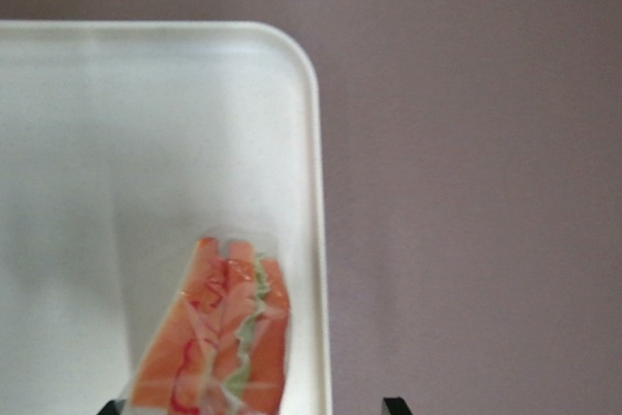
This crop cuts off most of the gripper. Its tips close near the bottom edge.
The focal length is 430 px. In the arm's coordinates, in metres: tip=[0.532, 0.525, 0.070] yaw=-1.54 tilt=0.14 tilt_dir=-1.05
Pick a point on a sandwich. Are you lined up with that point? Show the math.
Sandwich: pixel (219, 356)
Spot straight below the gripper: (261, 402)
Offset right in the image ≈ -0.014 m
Offset up in the image ≈ 0.019 m
Image right, in the arm's axes = (cos(yaw), sin(yaw)) = (cos(-1.54), sin(-1.54)) = (0.031, -1.000)
Image up, in the arm's axes = (-sin(yaw), cos(yaw)) = (1.000, 0.031)
Move = offset right * image right + offset up * image up = -0.014 * (0.031, -1.000) + 0.019 * (1.000, 0.031) = (0.019, 0.015) m
Target = tip + move = (0.532, 0.525) + (0.019, 0.015) = (0.551, 0.540) m
Distance to move = sqrt(0.019^2 + 0.015^2) = 0.024 m
Lined up (within 0.02 m)? 0.024 >= 0.02, so no
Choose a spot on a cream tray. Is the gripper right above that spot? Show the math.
Cream tray: pixel (62, 156)
Spot straight below the gripper: (261, 402)
Offset right in the image ≈ -0.094 m
Offset up in the image ≈ 0.102 m
Image right, in the arm's axes = (cos(yaw), sin(yaw)) = (cos(-1.54), sin(-1.54)) = (0.031, -1.000)
Image up, in the arm's axes = (-sin(yaw), cos(yaw)) = (1.000, 0.031)
Move = offset right * image right + offset up * image up = -0.094 * (0.031, -1.000) + 0.102 * (1.000, 0.031) = (0.099, 0.097) m
Target = tip + move = (0.532, 0.525) + (0.099, 0.097) = (0.631, 0.622) m
Distance to move = sqrt(0.099^2 + 0.097^2) = 0.139 m
Lined up (within 0.02 m)? 0.139 >= 0.02, so no
